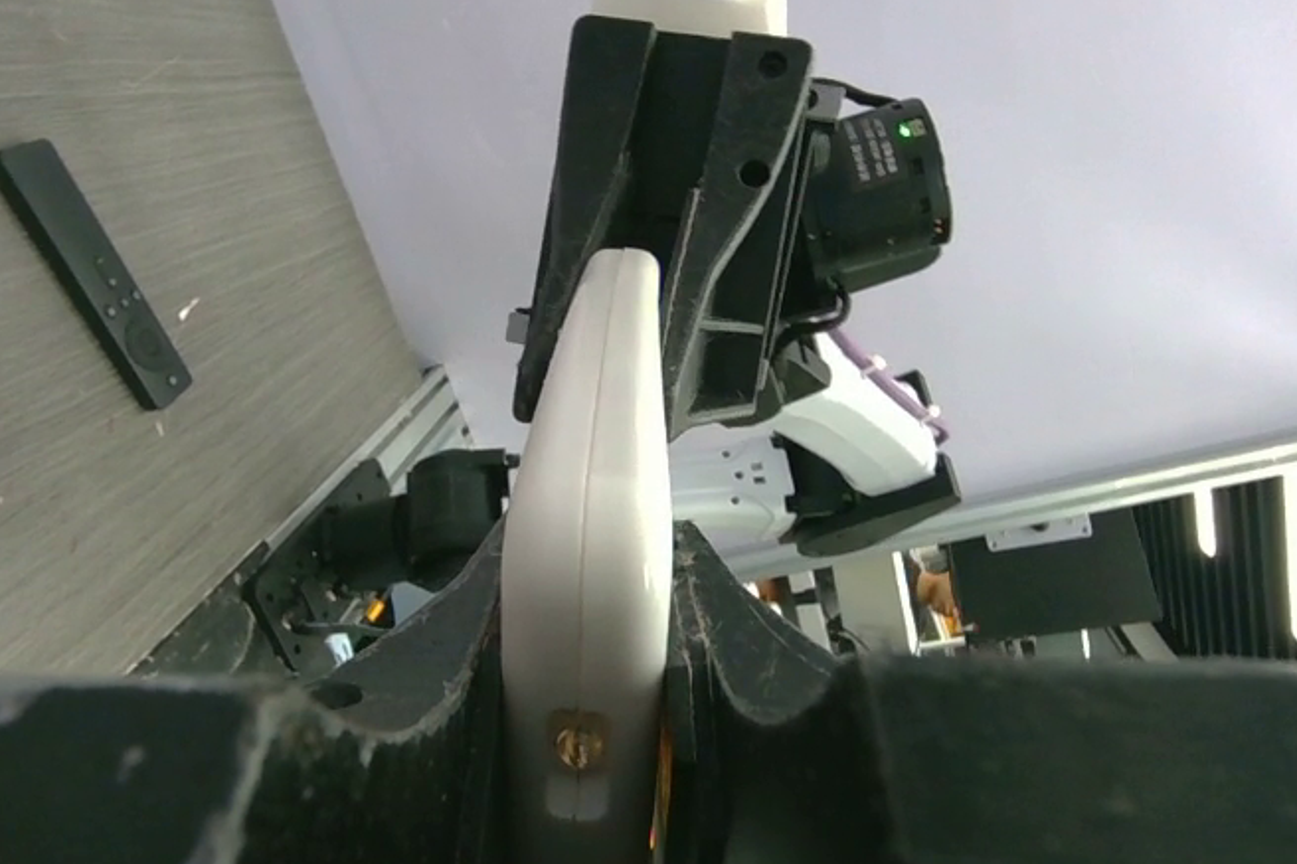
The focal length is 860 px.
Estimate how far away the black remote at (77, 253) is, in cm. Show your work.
True size ≈ 15.1 cm
Edges: (13, 147), (169, 403)
Apparent size = sqrt((169 - 13)^2 + (403 - 147)^2) = 300 px
Distance = focal length * true size / apparent size = 860 * 15.1 / 300 = 43.3 cm
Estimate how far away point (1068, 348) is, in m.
0.81
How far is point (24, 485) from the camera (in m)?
0.40
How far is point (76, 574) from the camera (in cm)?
41.5
